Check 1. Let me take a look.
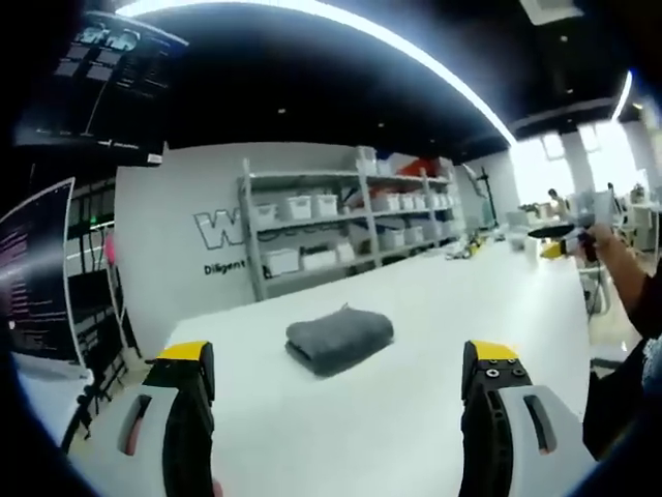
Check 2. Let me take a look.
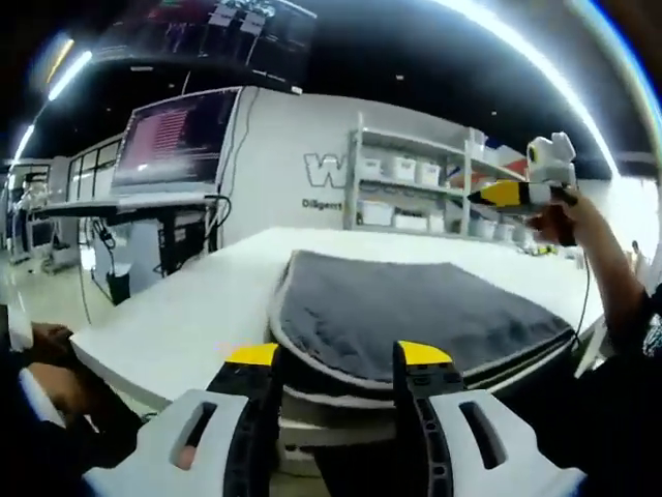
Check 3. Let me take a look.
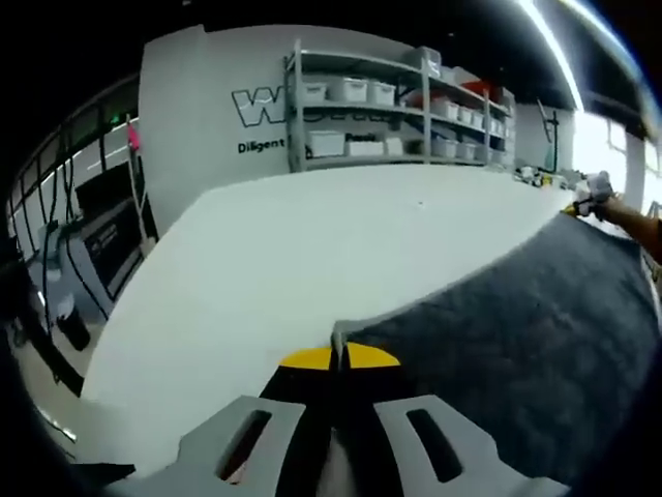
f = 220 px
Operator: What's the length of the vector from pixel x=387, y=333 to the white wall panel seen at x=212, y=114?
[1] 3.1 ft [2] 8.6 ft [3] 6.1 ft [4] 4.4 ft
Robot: [2] 8.6 ft
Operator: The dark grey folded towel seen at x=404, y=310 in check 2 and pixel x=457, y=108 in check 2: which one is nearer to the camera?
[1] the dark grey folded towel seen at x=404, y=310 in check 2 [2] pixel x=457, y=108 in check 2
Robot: [1] the dark grey folded towel seen at x=404, y=310 in check 2
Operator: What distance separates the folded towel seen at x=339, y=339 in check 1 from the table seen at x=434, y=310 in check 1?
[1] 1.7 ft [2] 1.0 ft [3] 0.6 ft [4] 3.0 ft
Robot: [2] 1.0 ft
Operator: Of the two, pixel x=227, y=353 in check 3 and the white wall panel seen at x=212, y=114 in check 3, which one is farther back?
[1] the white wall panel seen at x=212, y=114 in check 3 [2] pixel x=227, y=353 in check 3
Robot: [1] the white wall panel seen at x=212, y=114 in check 3
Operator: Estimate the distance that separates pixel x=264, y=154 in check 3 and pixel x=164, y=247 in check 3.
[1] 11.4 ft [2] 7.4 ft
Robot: [2] 7.4 ft
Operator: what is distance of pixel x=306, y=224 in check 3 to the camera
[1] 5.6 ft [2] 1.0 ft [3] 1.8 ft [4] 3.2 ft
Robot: [2] 1.0 ft
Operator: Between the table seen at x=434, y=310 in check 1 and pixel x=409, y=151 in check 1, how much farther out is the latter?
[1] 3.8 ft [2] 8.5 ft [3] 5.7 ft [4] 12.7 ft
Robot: [4] 12.7 ft
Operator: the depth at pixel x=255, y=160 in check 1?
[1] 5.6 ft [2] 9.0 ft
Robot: [2] 9.0 ft
